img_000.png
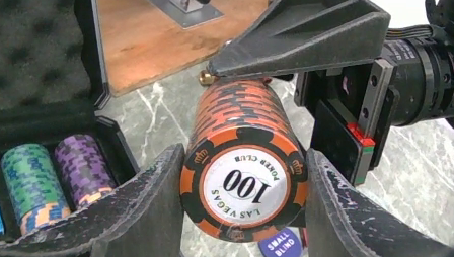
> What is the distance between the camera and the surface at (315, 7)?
Approximately 0.229 m
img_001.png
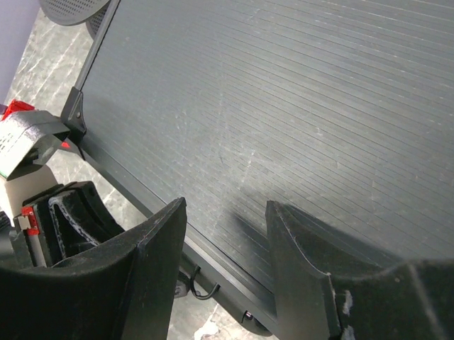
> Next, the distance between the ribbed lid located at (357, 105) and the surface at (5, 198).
Approximately 0.218 m
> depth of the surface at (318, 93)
Approximately 0.143 m
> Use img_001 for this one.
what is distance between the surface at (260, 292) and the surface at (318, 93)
Approximately 0.099 m
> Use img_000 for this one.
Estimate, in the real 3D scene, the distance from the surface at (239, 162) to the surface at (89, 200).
Approximately 0.297 m
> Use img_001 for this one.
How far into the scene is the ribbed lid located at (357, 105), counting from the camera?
Approximately 0.133 m
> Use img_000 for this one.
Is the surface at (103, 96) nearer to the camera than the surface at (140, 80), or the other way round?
The surface at (103, 96)
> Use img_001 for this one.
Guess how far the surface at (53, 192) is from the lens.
Approximately 0.228 m
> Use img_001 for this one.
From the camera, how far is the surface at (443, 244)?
Approximately 0.111 m
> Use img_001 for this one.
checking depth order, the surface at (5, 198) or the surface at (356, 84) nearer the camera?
The surface at (356, 84)
